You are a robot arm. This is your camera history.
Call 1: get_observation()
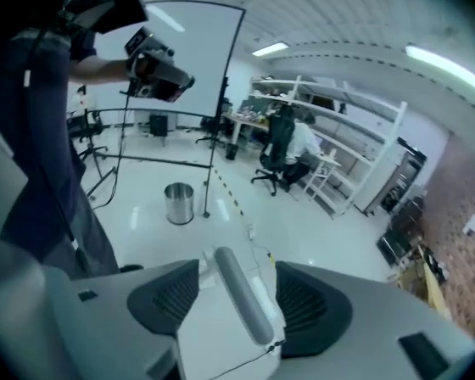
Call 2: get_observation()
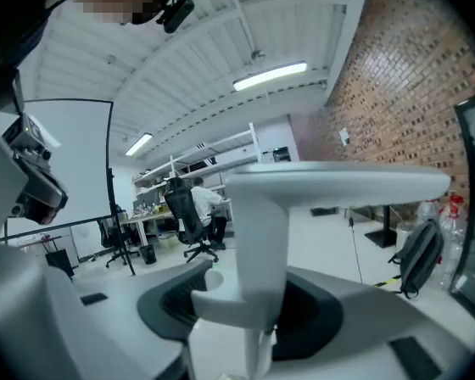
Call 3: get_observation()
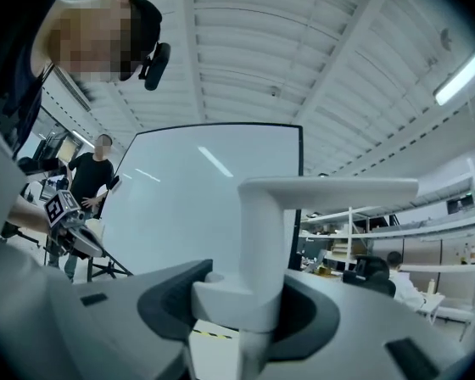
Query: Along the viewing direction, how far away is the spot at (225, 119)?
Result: 205.8 cm
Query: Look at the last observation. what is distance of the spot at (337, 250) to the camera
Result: 185.3 cm
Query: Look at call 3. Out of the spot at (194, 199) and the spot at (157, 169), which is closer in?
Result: the spot at (194, 199)
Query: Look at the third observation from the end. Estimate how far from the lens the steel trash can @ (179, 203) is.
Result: 91.4 cm
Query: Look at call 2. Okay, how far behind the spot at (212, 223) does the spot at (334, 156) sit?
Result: 100.6 cm
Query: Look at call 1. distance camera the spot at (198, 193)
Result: 144.4 cm
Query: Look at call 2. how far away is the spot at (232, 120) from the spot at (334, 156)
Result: 265.4 cm
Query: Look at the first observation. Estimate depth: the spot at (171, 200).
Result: 89.0 cm
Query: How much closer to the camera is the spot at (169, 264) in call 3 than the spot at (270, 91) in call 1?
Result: 258.3 cm
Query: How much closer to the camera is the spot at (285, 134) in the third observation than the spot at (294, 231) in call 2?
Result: 142.1 cm
